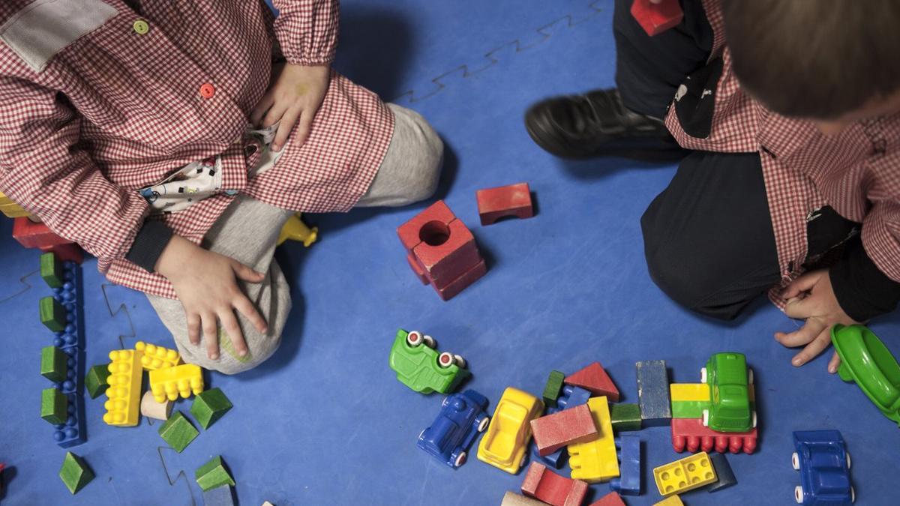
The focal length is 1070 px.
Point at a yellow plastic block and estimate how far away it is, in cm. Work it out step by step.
Pixel: (595, 449)
Edge pixels: (590, 483), (604, 397)
Span in the image = √((604 − 590)² + (483 − 397)²) = 87 px
Physical span ≈ 8.6 cm
Depth = focal length × physical span / span in the image = 1070 × 8.6 / 87 = 105.8 cm
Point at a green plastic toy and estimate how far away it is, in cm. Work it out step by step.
Pixel: (424, 363)
Edge pixels: (392, 345), (459, 383)
Span in the image = √((459 − 392)² + (383 − 345)²) = 77 px
Physical span ≈ 7.9 cm
Depth = focal length × physical span / span in the image = 1070 × 7.9 / 77 = 109.8 cm
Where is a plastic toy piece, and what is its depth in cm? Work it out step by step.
Pixel: (509, 430)
Edge pixels: (496, 466), (523, 392)
Span in the image = √((523 − 496)² + (466 − 392)²) = 79 px
Physical span ≈ 7.9 cm
Depth = focal length × physical span / span in the image = 1070 × 7.9 / 79 = 107.0 cm
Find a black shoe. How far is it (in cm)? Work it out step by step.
Pixel: (598, 129)
Edge pixels: (525, 116), (685, 151)
Span in the image = √((685 − 525)² + (151 − 116)²) = 164 px
Physical span ≈ 17.9 cm
Depth = focal length × physical span / span in the image = 1070 × 17.9 / 164 = 116.8 cm
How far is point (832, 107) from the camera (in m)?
0.810
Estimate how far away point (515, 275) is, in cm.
117.0
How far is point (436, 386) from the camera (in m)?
1.095
